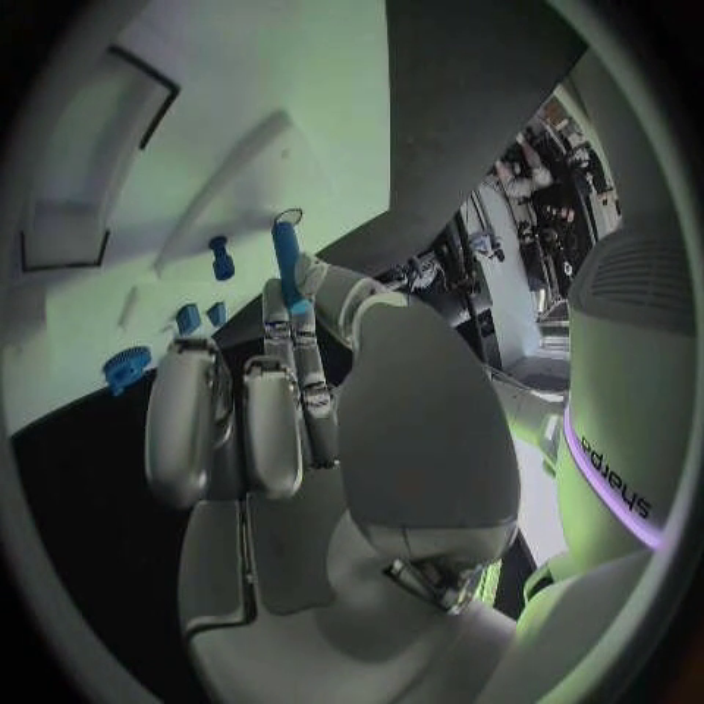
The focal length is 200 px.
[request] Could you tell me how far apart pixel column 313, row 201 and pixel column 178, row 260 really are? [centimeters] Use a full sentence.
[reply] The vector from pixel column 313, row 201 to pixel column 178, row 260 has a length of 9.8 cm.
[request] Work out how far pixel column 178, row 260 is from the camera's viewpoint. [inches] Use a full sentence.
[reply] The z-distance from the camera to pixel column 178, row 260 is 3.6 in.
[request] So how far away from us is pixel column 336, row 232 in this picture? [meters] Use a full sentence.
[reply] Pixel column 336, row 232 sits 0.200 m from the camera.
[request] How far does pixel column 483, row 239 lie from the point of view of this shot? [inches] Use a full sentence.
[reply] The z-distance from the camera to pixel column 483, row 239 is 43.5 in.
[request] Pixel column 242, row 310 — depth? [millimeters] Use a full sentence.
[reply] Looking through the camera, pixel column 242, row 310 is about 268 mm away.
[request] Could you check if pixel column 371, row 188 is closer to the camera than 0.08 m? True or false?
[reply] false
